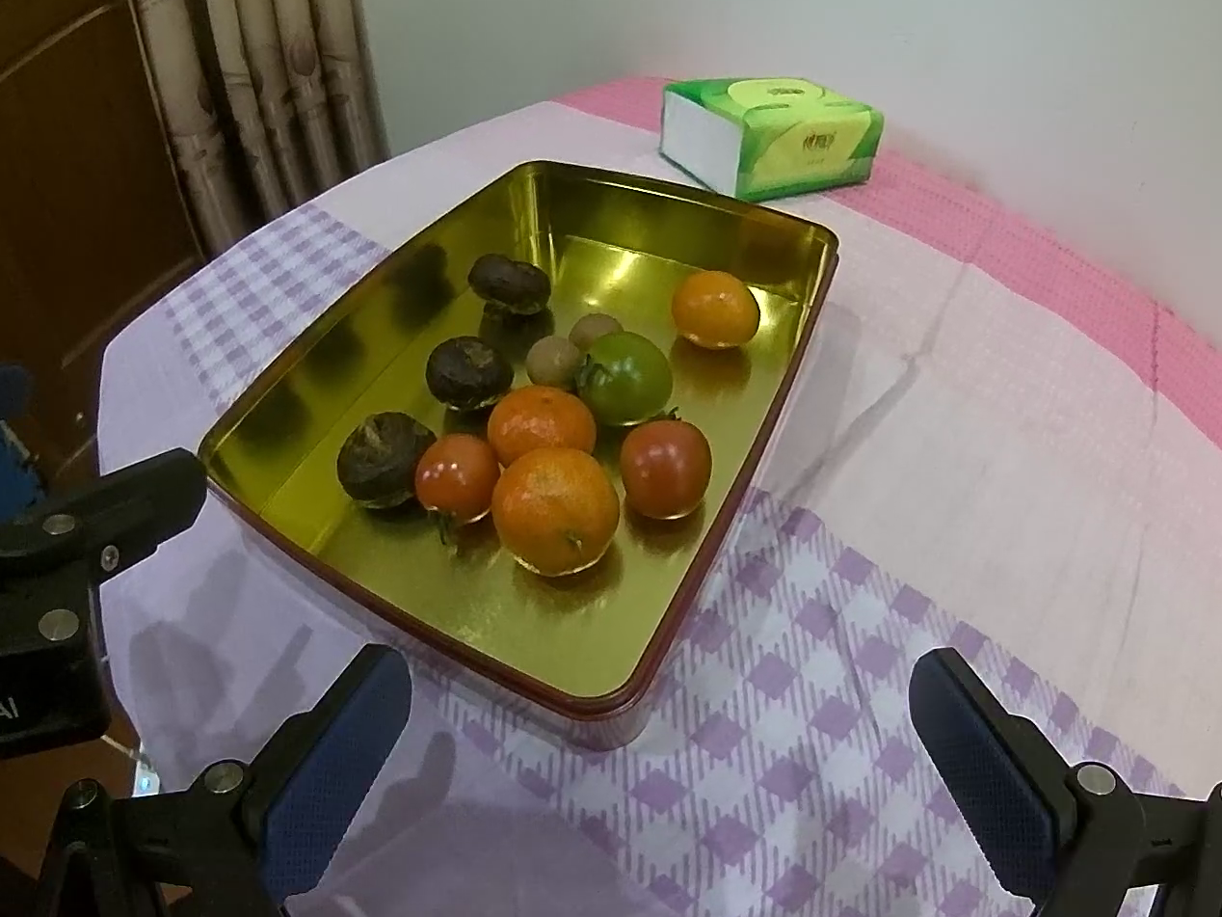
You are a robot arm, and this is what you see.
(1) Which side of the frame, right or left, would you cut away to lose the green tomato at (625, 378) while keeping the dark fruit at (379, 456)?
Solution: right
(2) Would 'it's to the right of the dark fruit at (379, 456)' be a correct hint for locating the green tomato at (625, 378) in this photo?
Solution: yes
